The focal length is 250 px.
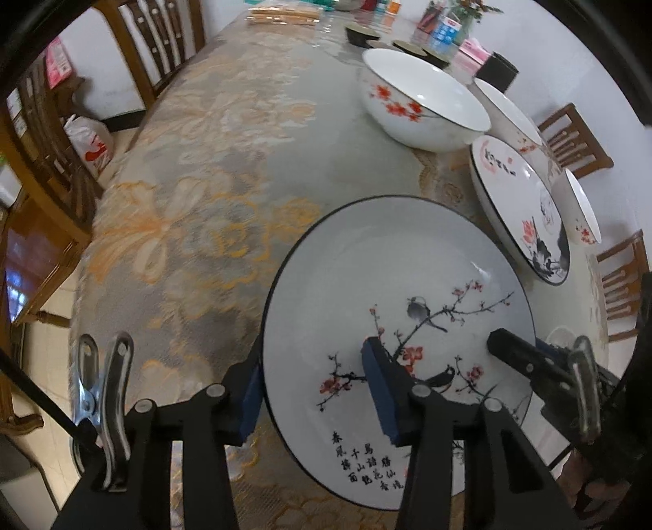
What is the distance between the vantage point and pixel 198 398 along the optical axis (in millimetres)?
69

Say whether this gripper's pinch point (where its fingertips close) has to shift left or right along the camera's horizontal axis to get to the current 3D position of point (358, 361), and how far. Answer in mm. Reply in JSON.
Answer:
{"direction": "right", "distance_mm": 22}

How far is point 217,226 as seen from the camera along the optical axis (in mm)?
145

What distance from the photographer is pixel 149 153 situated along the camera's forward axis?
0.498 ft

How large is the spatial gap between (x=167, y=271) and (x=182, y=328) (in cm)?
3.6

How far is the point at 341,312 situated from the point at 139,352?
0.121 metres

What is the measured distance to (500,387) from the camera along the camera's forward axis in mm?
123

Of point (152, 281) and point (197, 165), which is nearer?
point (152, 281)

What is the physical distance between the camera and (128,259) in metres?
0.128

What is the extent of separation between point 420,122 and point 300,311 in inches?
6.05

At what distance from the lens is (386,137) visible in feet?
0.648

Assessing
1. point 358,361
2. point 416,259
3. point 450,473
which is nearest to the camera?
point 450,473

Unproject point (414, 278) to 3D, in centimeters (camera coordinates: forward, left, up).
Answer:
(14.6, -6.1, 0.0)

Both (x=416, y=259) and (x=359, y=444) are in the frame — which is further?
(x=416, y=259)

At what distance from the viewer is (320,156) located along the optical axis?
176mm

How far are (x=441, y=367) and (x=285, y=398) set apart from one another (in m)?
0.095

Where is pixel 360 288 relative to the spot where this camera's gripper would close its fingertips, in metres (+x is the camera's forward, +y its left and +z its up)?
(0.006, -0.025, 0.029)

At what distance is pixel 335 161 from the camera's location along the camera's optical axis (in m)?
0.176

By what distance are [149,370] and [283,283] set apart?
0.096 m

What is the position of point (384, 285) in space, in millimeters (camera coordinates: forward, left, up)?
(141, -40, -4)

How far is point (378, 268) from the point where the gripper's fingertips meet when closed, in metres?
0.056

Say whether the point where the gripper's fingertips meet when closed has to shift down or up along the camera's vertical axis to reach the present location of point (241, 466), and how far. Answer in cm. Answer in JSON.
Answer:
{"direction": "down", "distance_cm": 7.2}

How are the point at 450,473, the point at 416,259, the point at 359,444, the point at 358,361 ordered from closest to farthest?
1. the point at 450,473
2. the point at 359,444
3. the point at 358,361
4. the point at 416,259

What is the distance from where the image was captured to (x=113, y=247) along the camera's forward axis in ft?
0.420

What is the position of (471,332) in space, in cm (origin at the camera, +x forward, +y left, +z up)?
(14.0, -10.3, -3.6)

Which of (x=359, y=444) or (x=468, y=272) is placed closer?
(x=359, y=444)

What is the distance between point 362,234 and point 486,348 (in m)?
0.115
